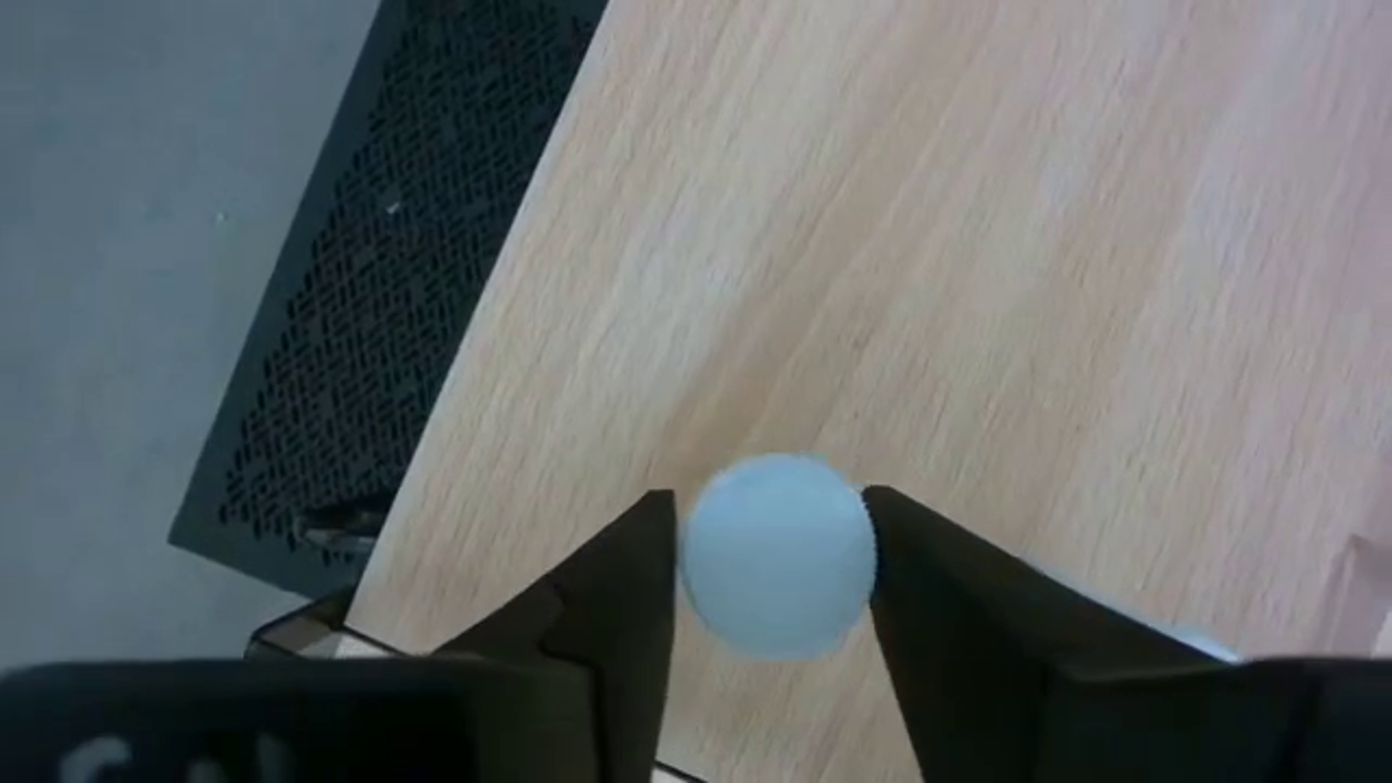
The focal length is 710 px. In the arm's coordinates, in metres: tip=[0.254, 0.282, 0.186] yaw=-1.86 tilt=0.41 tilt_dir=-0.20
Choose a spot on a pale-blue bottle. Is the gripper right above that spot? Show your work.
Pale-blue bottle: at (781, 553)
Where the gripper would land: (767, 523)
Gap right in the picture: about 0.001 m
Gap up in the picture: about -0.002 m
Picture right, in the arm's axes = (cos(yaw), sin(yaw)) = (cos(-1.86), sin(-1.86)) = (-0.285, -0.958)
Picture up, in the arm's axes = (-sin(yaw), cos(yaw)) = (0.958, -0.285)
Move = gap right * picture right + gap up * picture up = 0.001 * (-0.285, -0.958) + (-0.002) * (0.958, -0.285) = (-0.002, 0.000) m
Goal = tip + move = (0.254, 0.282) + (-0.002, 0.000) = (0.252, 0.282) m
Distance to move = sqrt((-0.002)^2 + 0.000^2) = 0.002 m
Lined up (within 0.02 m)? 0.002 < 0.02, so yes
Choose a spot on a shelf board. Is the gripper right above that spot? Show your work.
Shelf board: at (958, 262)
Where the gripper would land: (767, 523)
Gap right in the picture: about 0.043 m
Gap up in the picture: about 0.051 m
Picture right, in the arm's axes = (cos(yaw), sin(yaw)) = (cos(-1.86), sin(-1.86)) = (-0.285, -0.958)
Picture up, in the arm's axes = (-sin(yaw), cos(yaw)) = (0.958, -0.285)
Move = gap right * picture right + gap up * picture up = 0.043 * (-0.285, -0.958) + 0.051 * (0.958, -0.285) = (0.037, -0.056) m
Goal = tip + move = (0.254, 0.282) + (0.037, -0.056) = (0.291, 0.226) m
Distance to move = sqrt(0.037^2 + (-0.056)^2) = 0.067 m
Lined up (within 0.02 m)? 0.067 >= 0.02, so no
